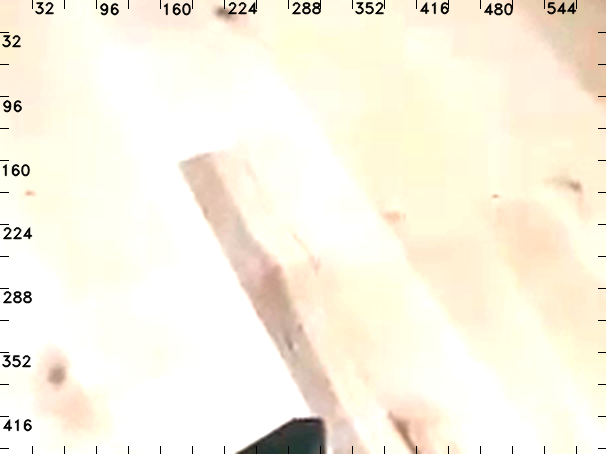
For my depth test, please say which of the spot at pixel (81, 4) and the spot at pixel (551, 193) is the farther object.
That would be the spot at pixel (81, 4).
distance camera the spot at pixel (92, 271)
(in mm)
Around 243 millimeters.
